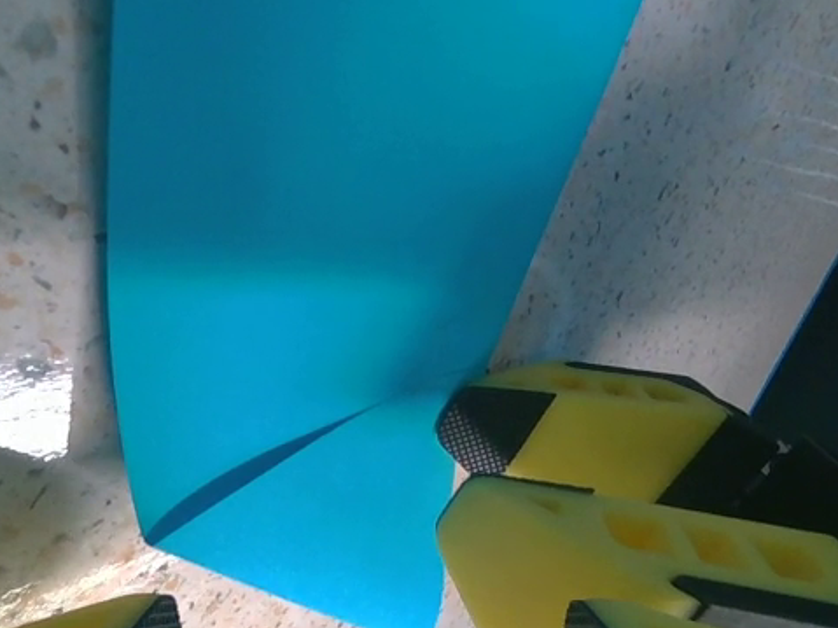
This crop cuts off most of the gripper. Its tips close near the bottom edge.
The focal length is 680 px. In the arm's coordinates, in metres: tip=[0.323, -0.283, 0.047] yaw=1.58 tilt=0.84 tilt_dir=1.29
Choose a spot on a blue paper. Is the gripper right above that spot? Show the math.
Blue paper: pixel (328, 221)
Spot straight below the gripper: (217, 494)
Gap right in the picture ≈ 0.026 m
Gap up in the picture ≈ 0.040 m
Picture right, in the arm's axes = (cos(yaw), sin(yaw)) = (cos(1.58), sin(1.58)) = (-0.009, 1.000)
Picture up, in the arm's axes = (-sin(yaw), cos(yaw)) = (-1.000, -0.009)
Move = gap right × picture right + gap up × picture up = 0.026 × (-0.009, 1.000) + 0.040 × (-1.000, -0.009) = (-0.040, 0.026) m
Goal = tip + move = (0.323, -0.283) + (-0.040, 0.026) = (0.283, -0.257) m
Length of the move = √((-0.040)² + 0.026²) = 0.048 m
Lined up (within 0.02 m)? 0.048 ≥ 0.02, so no
